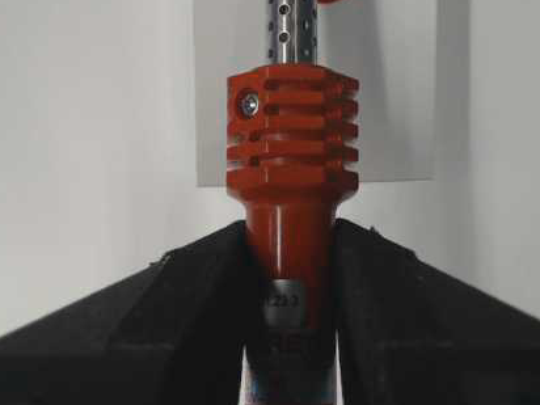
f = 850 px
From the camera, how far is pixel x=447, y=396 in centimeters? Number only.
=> 7.3
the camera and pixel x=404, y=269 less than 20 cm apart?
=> yes
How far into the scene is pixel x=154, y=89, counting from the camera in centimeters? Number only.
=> 20.3
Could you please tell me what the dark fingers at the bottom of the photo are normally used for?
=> Gripping and holding objects.
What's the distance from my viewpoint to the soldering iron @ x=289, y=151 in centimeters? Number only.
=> 14.5
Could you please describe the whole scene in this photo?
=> A red tool with a ridged collar and a shiny perforated metal tube at its top sits between two dark gripper fingers. Behind it is a pale surface with a plain greyish rectangle on it. A small part of something red is also visible at the top edge.
